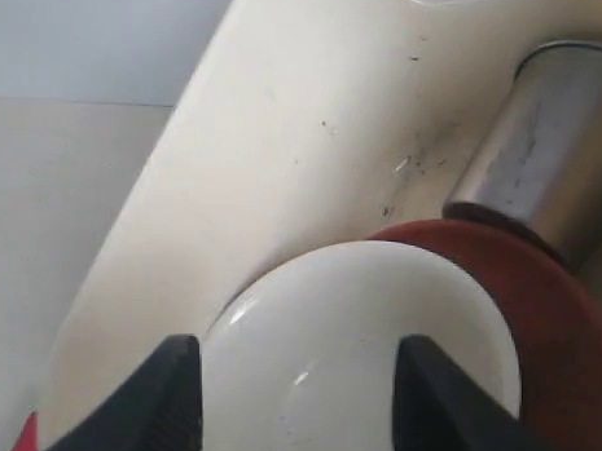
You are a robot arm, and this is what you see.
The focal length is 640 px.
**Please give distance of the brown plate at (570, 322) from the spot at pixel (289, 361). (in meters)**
Best guess: 0.113 m.

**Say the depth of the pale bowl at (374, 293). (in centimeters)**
Approximately 26.1 cm.

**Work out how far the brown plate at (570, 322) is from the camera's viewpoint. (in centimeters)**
About 22.7 cm from the camera.

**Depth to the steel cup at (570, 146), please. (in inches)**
10.2 in, roughly.

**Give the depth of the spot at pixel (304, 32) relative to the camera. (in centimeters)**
Looks like 28.6 cm.

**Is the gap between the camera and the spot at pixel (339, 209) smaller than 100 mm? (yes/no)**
no

